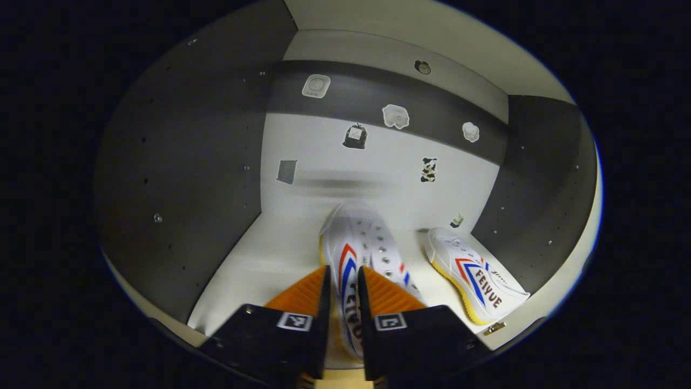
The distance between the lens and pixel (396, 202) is 29.8cm.
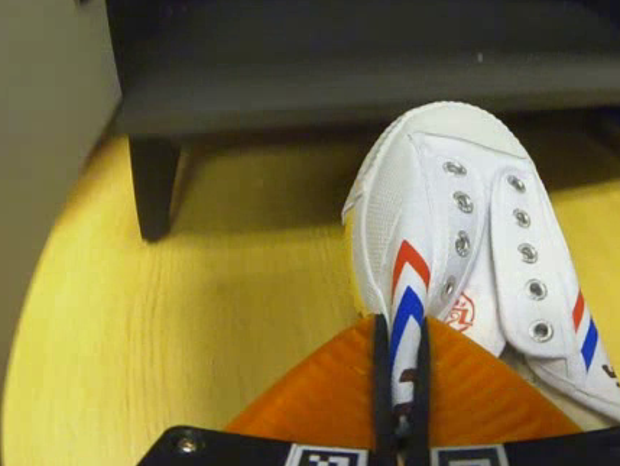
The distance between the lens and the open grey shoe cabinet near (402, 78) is 27.2cm.
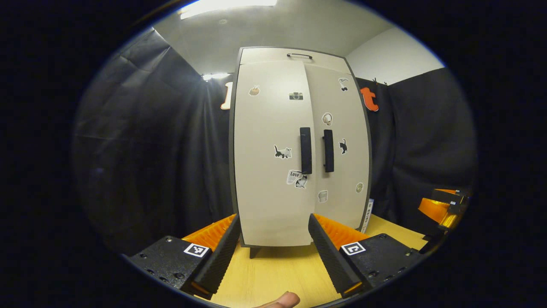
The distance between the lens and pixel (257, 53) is 45.4cm.
